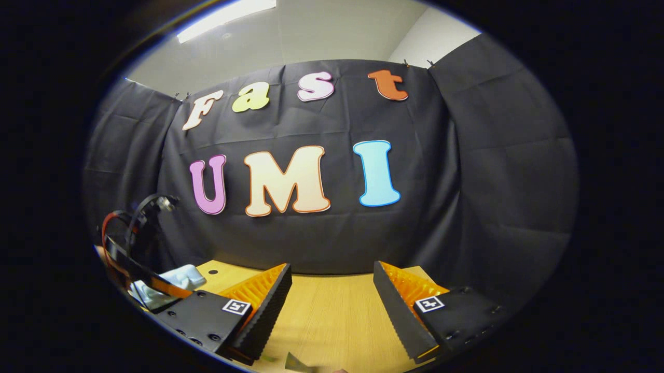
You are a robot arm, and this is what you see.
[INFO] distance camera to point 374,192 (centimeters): 63.9
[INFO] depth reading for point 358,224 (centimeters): 63.2
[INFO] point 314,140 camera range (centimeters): 65.7
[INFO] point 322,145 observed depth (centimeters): 65.6
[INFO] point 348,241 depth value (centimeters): 63.0
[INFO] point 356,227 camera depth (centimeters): 63.2
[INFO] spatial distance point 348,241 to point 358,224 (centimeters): 8.8
